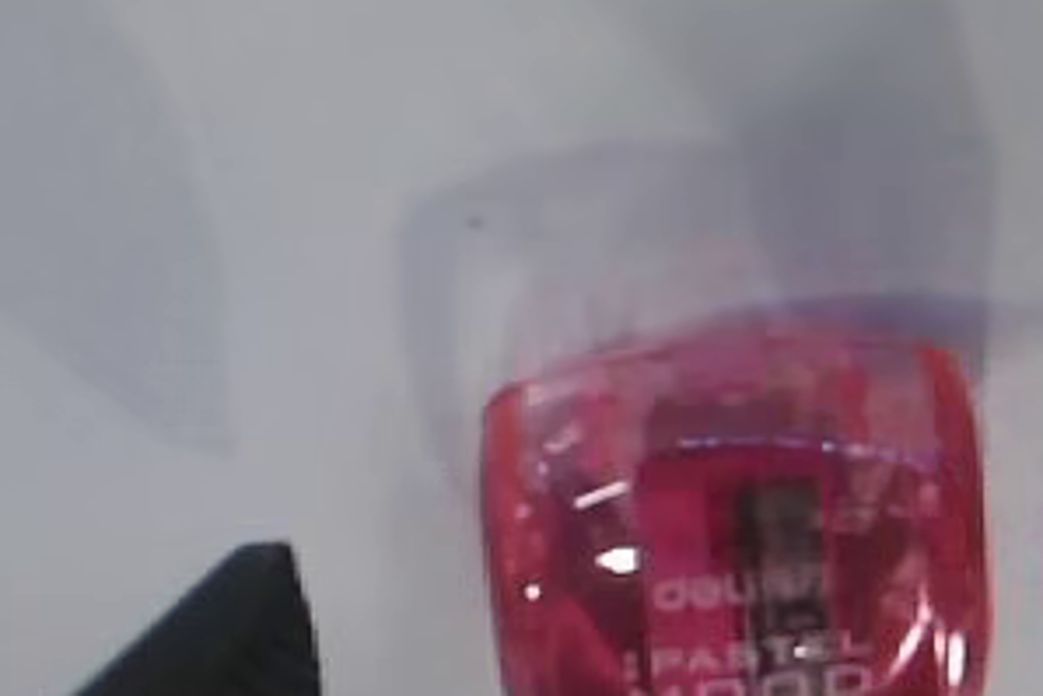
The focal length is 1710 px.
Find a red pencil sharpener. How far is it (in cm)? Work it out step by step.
Location: (736, 571)
Endpoints: (497, 625), (985, 580)
Size in the image = sqrt((985 - 497)^2 + (625 - 580)^2) = 490 px
Physical size: about 3.5 cm
Depth = focal length * physical size / size in the image = 1710 * 3.5 / 490 = 12.2 cm
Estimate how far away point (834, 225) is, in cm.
13.1
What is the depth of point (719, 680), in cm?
12.3
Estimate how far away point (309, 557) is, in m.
0.139
